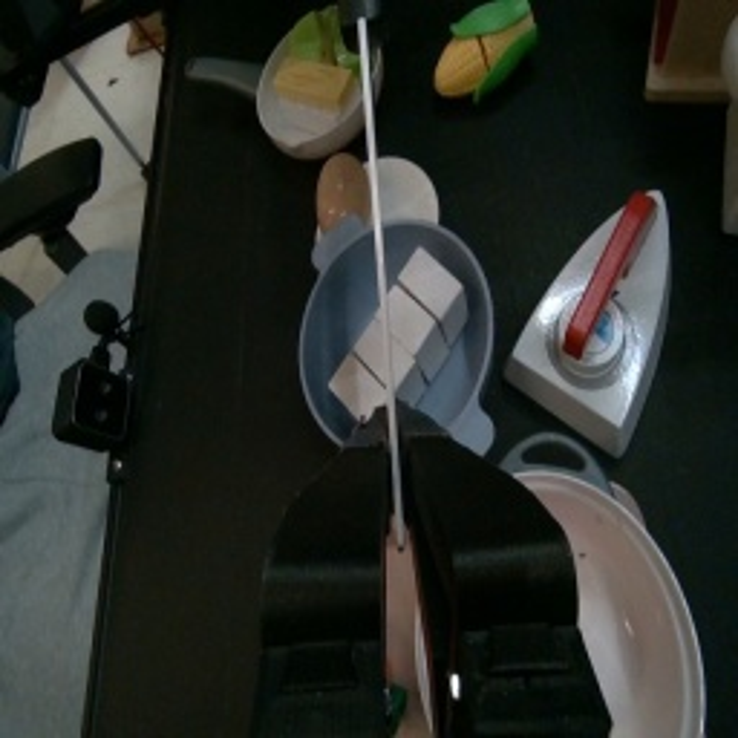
Can you tell how far point (47,704) is from the camera? Round it.
It's about 40 centimetres away.

From the viewpoint of this shot, is the yellow-filled bowl at pixel (318,73) under 90 centimetres away? Return a boolean.
true

I'd like the distance from the camera to point (356,249). Round it.
It's roughly 33 centimetres from the lens.

depth of point (131,102)
Round it.
Looks like 147 centimetres.

